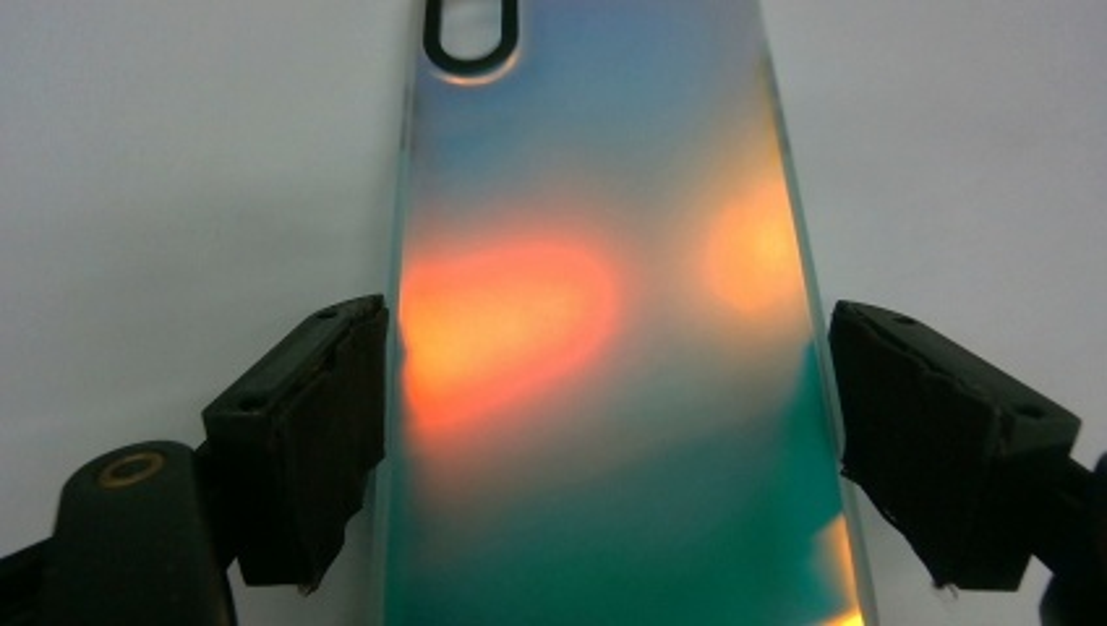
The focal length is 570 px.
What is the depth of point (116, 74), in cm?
12.2
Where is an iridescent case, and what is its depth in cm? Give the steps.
Location: (612, 494)
Endpoints: (400, 313), (815, 313)
Apparent size = 815 - 400 = 415 px
Actual size ≈ 7.0 cm
Depth = focal length × actual size / apparent size = 570 × 7.0 / 415 = 9.6 cm
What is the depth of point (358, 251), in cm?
10.0
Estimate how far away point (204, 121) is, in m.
0.120
